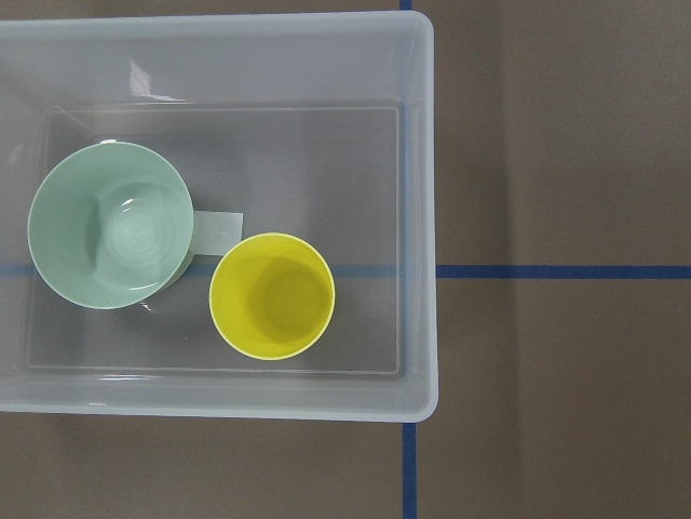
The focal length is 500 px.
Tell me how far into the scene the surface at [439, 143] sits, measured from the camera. 39.5 centimeters
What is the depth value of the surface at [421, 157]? 31.4 centimeters
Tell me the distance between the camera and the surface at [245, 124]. 40.5 centimeters
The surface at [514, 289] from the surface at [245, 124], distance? 24.7 centimeters
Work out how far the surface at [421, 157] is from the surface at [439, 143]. 8.9 centimeters
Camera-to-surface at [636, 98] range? 39.1 centimeters
